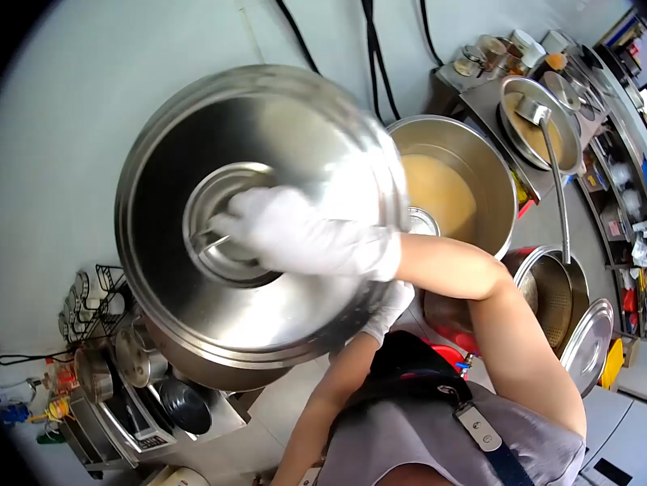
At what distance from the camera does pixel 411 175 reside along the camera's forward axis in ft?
2.677

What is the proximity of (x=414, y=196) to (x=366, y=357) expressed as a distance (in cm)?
60.4

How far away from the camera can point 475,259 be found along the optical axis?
23.8cm

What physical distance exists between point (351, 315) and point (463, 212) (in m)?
0.611

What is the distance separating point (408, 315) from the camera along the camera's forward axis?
1330 millimetres

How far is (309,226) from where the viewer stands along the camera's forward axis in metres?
0.243

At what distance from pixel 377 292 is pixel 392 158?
0.185m

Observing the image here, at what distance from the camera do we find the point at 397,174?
0.319m

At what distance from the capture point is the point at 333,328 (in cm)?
32.0

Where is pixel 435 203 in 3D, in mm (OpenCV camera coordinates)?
(371, -137, 764)

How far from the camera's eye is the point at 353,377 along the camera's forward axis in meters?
0.350

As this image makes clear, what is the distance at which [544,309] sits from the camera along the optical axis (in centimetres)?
64.2

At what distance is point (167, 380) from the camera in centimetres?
58.5

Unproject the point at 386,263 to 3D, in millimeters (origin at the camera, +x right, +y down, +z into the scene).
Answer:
(62, 20, 241)

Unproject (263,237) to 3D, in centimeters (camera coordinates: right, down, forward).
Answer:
(-5.4, -0.6, 22.0)
